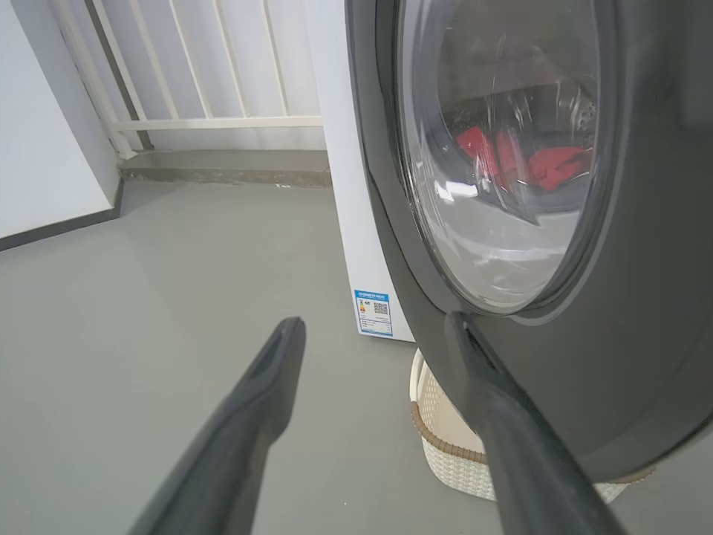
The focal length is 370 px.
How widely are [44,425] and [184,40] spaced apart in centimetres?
115.0

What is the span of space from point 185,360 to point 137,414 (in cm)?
12.3

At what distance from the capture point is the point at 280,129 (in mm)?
1387

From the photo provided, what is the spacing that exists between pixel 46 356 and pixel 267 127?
98.1cm

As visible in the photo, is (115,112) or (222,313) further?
(115,112)

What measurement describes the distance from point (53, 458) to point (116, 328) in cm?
30.9

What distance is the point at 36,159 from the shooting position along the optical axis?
1.208 meters

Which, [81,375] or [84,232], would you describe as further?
[84,232]

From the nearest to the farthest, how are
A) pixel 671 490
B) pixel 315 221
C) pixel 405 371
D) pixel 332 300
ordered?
pixel 671 490, pixel 405 371, pixel 332 300, pixel 315 221

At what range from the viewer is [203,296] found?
91.4 centimetres

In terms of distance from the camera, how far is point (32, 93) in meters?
1.123

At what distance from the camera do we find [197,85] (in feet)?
4.222

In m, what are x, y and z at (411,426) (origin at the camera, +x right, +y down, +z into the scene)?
(0.085, 0.248, 0.568)

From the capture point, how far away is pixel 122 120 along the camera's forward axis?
1466 millimetres

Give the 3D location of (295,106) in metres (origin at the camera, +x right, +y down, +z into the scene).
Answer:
(-0.210, -0.552, 1.257)

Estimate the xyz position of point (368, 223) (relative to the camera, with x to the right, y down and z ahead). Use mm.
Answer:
(18, -66, 547)

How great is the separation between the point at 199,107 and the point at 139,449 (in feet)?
3.866

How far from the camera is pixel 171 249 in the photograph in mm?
1138

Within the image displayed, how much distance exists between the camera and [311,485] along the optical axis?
52.1 centimetres

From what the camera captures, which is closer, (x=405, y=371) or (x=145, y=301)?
(x=405, y=371)

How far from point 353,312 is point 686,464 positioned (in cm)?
59.4

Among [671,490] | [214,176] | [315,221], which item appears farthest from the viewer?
[214,176]

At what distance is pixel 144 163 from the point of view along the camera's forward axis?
153.2cm
